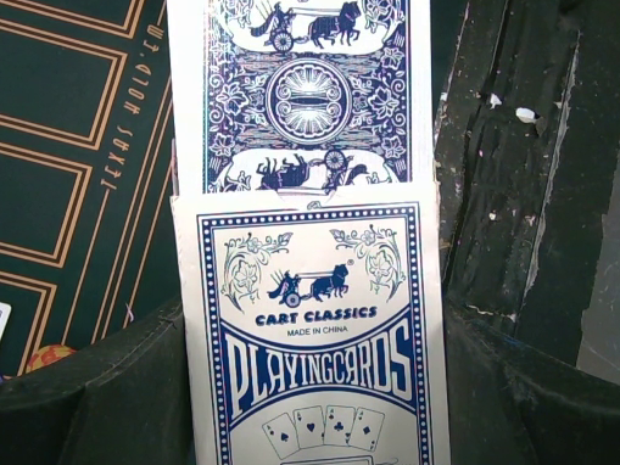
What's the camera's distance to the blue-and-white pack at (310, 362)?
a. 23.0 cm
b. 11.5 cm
b. 11.5 cm
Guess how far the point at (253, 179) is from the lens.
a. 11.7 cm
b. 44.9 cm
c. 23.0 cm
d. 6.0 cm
a. 11.7 cm
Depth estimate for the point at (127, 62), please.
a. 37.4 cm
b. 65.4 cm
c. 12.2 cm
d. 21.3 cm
a. 37.4 cm
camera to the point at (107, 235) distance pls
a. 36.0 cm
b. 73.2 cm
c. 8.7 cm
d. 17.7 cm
a. 36.0 cm
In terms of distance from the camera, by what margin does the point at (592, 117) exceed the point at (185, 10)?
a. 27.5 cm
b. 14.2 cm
a. 27.5 cm
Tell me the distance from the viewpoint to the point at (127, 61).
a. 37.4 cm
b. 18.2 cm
a. 37.4 cm
